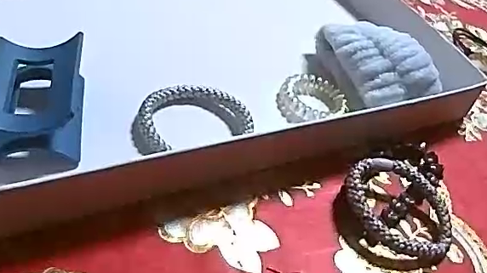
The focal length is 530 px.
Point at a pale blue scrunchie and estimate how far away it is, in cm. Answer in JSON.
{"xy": [378, 62], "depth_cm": 30.2}
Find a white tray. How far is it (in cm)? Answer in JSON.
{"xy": [95, 43], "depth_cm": 29.8}
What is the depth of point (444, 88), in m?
0.365
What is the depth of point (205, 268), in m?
0.218
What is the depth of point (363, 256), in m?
0.248
